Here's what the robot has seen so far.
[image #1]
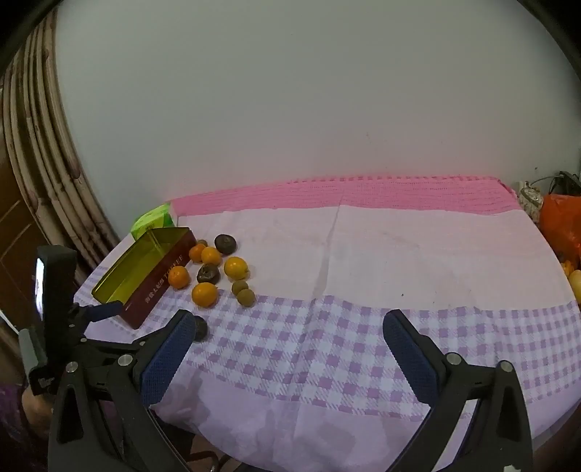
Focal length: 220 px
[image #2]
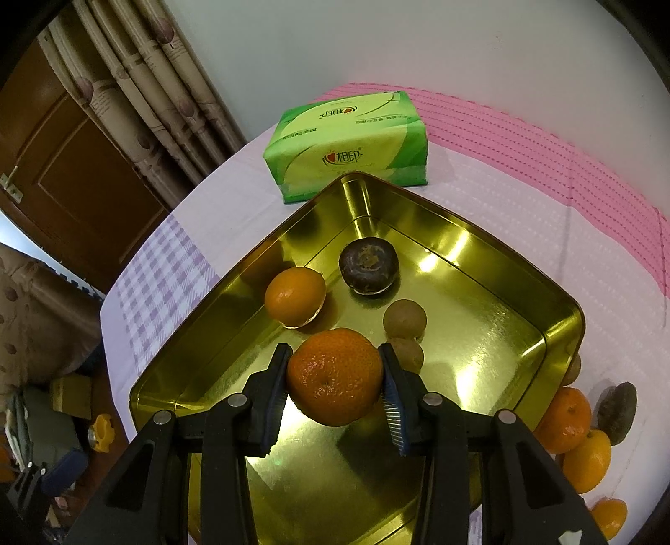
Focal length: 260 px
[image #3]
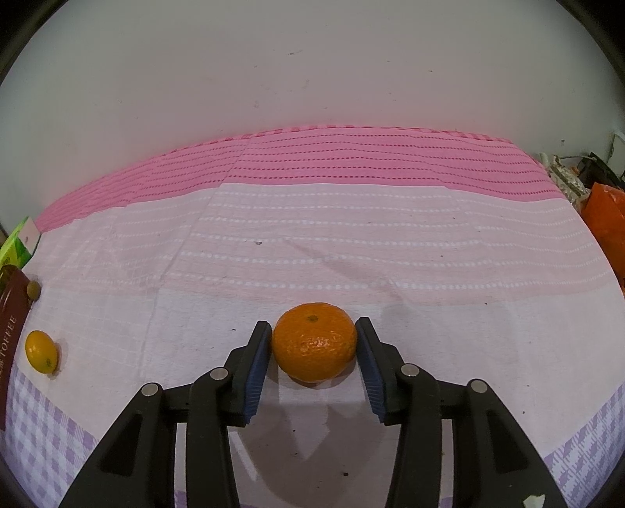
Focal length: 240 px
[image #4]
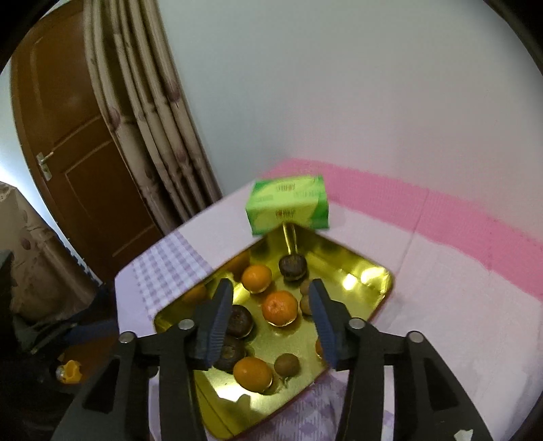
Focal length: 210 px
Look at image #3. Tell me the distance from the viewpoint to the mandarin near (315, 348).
Around 94 millimeters
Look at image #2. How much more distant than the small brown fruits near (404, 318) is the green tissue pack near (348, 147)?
Around 41 millimeters
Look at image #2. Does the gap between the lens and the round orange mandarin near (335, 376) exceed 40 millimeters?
Yes
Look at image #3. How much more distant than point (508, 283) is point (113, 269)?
Around 42 millimeters
